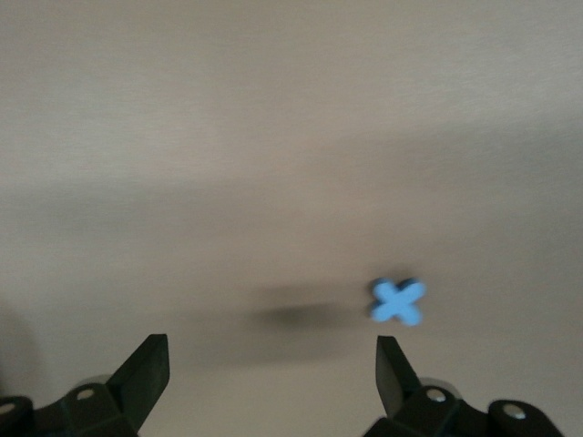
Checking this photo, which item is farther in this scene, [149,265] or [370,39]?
[149,265]

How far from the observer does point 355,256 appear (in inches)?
7.46

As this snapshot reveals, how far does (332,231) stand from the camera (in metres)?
0.19

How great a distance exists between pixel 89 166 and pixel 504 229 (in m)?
0.22

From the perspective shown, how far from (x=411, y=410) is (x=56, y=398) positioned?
23.0 cm

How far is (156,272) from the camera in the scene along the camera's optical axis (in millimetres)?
200

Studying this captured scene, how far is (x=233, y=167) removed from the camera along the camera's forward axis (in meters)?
0.18

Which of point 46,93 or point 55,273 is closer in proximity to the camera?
point 46,93

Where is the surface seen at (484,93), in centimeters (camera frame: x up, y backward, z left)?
(6.2, -16.9, -9.2)

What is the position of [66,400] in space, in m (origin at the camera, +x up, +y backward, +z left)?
(-0.052, -0.102, 0.066)

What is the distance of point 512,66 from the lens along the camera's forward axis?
166 millimetres

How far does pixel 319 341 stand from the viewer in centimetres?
20.1

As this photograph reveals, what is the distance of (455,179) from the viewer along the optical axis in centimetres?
17.8

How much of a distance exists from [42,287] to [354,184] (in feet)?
0.63

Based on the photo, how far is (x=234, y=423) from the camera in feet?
0.71

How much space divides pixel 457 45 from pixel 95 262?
222mm

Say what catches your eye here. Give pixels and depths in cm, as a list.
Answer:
- blue x-shaped letter (397,302): 18.5 cm
